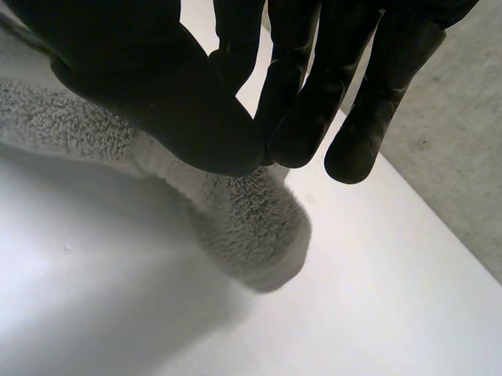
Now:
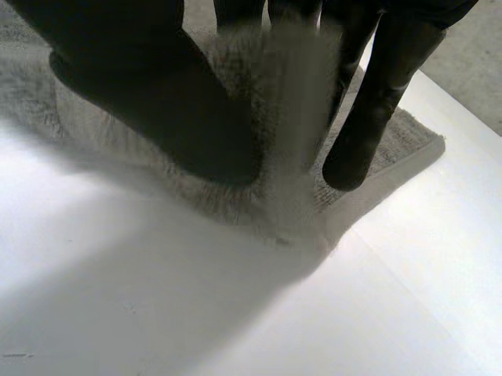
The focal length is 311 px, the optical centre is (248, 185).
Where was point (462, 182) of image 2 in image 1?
[424, 340]
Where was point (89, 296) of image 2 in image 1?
out of view
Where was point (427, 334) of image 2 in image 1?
out of view
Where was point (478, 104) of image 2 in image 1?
[448, 214]
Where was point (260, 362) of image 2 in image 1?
out of view
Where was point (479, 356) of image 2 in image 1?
out of view
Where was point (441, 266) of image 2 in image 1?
out of view
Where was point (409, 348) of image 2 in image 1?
out of view
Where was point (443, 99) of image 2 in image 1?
[417, 211]
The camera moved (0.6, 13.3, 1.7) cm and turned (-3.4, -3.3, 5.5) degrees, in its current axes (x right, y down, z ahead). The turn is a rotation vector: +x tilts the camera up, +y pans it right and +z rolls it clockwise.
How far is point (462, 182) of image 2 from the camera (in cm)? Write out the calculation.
In image 1: (424, 340)
Lens distortion: small
With the camera's turn undone = (424, 340) rotated by (3.4, 3.3, -5.5) degrees = (457, 304)
Disparity in y = 304 - 182 = 122 px
Pixels from centre = 304 - 185 = 119 px
Depth = (focal length × move down - pixels from centre × move ahead) / disparity = (311 × 13.3 - 119 × 1.7) / 122 = (4136.3 - 202.3) / 122 = 3934 / 122 = 32.2 cm
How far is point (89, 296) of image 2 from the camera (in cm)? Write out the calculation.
In image 1: out of view, so can't triangulate
Depth ≈ 13.8 cm
